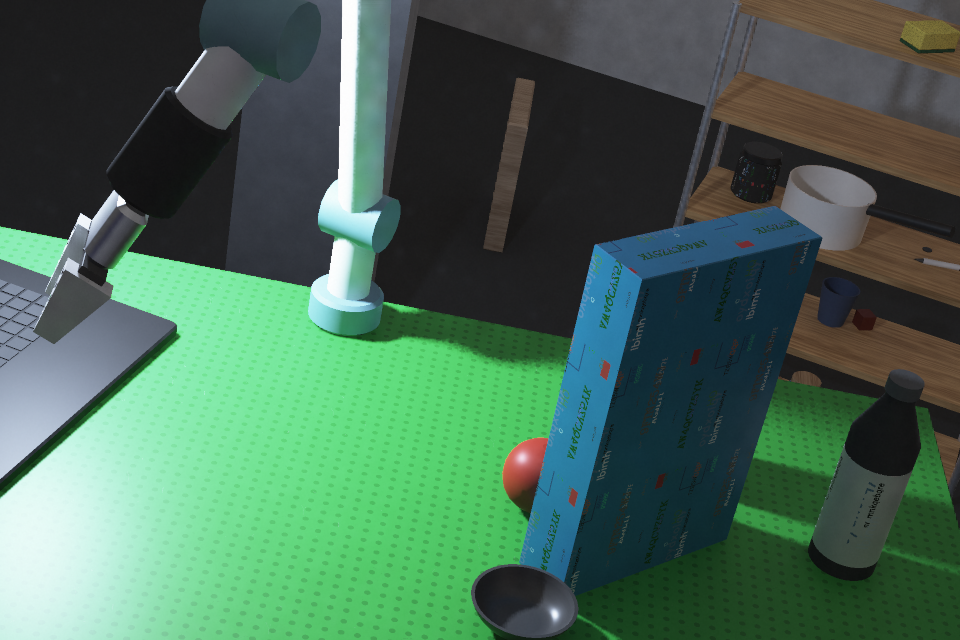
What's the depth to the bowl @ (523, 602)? about 135 centimeters
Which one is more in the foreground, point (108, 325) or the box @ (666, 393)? the box @ (666, 393)
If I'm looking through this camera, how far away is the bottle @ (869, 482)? about 140 centimeters
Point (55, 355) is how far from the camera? about 152 centimeters
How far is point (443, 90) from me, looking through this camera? about 456 centimeters
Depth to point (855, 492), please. about 141 centimeters
